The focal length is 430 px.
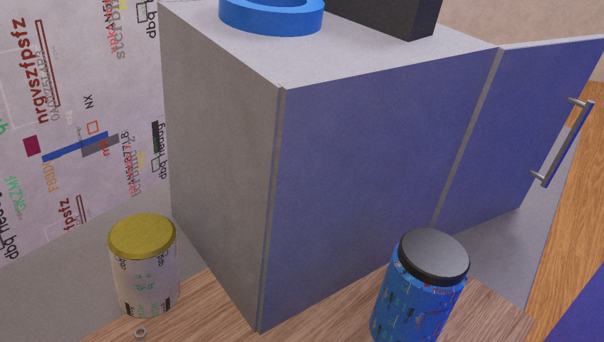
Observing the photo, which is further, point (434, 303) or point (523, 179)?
point (523, 179)

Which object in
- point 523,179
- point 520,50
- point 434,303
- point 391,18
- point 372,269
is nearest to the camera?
point 434,303

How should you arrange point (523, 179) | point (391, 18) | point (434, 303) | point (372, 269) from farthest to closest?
1. point (523, 179)
2. point (372, 269)
3. point (391, 18)
4. point (434, 303)

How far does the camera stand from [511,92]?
55.6 cm

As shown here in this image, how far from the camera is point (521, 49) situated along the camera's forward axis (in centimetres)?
51.4

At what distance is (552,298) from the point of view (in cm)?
171.4

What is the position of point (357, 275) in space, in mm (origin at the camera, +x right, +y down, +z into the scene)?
(78, 146, 600)

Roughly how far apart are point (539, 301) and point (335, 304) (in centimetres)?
147.5

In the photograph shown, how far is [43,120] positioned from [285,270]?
56.0 cm

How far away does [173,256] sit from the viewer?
49.2cm

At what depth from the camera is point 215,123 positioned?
448mm

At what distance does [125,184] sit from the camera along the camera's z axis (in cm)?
98.1

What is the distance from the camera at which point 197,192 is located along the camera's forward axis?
548 mm

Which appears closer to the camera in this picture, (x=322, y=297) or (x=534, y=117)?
(x=322, y=297)

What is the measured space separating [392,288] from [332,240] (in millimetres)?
86

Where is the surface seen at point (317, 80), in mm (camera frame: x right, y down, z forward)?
(13, -75, 356)

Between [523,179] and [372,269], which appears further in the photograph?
[523,179]

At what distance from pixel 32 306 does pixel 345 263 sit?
0.385m

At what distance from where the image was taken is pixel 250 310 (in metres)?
0.511

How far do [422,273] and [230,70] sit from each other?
27.3 centimetres

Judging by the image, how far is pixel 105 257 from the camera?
0.588 meters

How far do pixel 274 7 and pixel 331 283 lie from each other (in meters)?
0.344

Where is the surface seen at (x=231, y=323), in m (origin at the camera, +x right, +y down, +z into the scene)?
(-0.087, 0.188, 0.527)
